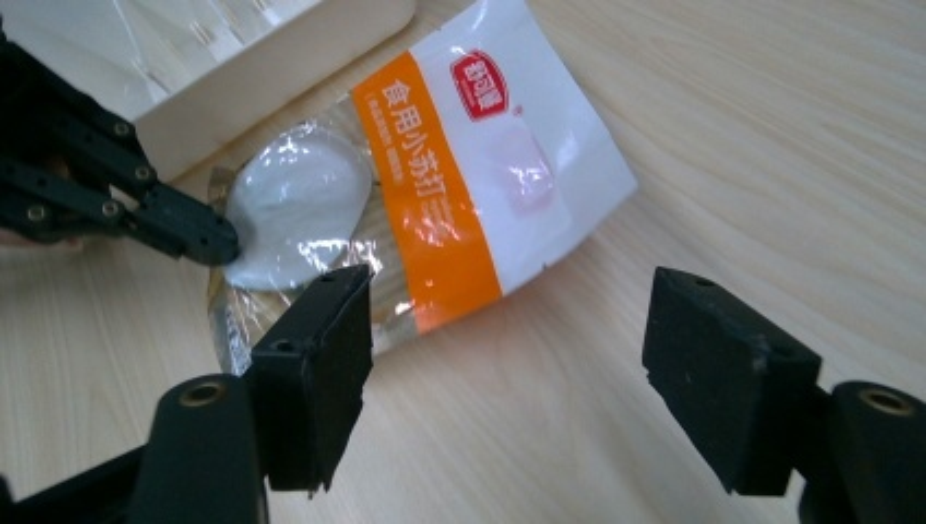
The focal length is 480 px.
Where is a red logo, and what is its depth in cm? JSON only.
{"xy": [481, 86], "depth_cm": 22.2}
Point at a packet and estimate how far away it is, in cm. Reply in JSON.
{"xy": [475, 129], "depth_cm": 21.3}
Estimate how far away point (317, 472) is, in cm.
7.1
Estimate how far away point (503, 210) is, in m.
0.19
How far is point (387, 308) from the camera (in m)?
0.19
